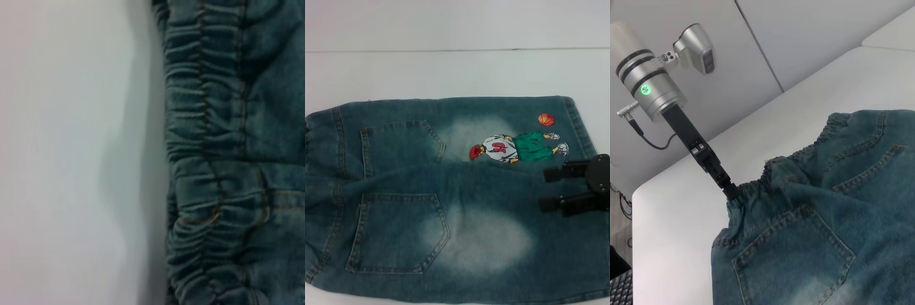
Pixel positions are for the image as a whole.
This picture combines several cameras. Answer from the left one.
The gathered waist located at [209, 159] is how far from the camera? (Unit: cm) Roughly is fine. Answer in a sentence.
Looking through the camera, the gathered waist located at [209, 159] is about 19 centimetres away.
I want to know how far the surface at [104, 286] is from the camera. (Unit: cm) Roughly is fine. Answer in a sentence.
In this image, the depth of the surface at [104, 286] is roughly 18 centimetres.
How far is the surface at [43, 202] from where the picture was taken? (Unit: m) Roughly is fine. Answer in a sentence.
The surface at [43, 202] has a depth from the camera of 0.17 metres.
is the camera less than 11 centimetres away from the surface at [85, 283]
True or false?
False.
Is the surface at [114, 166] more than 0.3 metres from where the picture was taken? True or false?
False.
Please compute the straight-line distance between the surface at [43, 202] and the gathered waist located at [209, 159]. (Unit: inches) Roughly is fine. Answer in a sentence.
A straight line from the surface at [43, 202] to the gathered waist located at [209, 159] would be 3 inches long.
